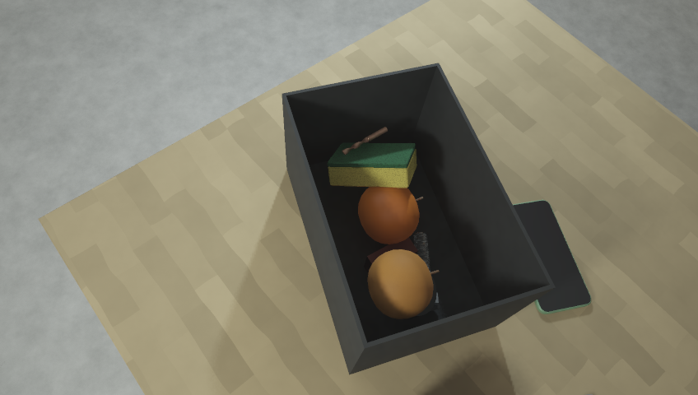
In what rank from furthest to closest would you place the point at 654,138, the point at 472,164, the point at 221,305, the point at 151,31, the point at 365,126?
the point at 151,31
the point at 654,138
the point at 365,126
the point at 221,305
the point at 472,164

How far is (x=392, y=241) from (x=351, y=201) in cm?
11.5

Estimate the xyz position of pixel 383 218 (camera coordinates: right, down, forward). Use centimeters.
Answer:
(4.2, 2.5, 58.1)

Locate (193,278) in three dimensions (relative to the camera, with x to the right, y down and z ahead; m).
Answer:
(-0.200, 0.105, 0.626)

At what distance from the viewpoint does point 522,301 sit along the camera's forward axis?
1.621 feet

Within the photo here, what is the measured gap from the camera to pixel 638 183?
0.750m

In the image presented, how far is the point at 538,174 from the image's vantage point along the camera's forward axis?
2.439 feet

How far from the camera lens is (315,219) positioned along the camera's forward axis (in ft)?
1.779

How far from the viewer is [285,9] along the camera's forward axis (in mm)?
1709

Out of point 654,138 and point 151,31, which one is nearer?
point 654,138

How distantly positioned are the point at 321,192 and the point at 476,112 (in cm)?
29.5

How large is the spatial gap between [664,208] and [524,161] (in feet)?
0.714

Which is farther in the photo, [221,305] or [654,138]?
[654,138]

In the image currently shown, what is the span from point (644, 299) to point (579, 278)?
94 mm

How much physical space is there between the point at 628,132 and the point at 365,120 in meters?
0.458

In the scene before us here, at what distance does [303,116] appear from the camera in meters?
0.607

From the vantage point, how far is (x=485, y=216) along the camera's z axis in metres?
0.576

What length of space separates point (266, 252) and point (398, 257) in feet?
0.724

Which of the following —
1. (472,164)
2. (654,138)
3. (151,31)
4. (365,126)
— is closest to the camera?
(472,164)

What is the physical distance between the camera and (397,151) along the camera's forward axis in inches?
23.82

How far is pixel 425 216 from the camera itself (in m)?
0.692

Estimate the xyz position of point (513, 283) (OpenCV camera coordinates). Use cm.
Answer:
(18.6, 9.7, 54.9)
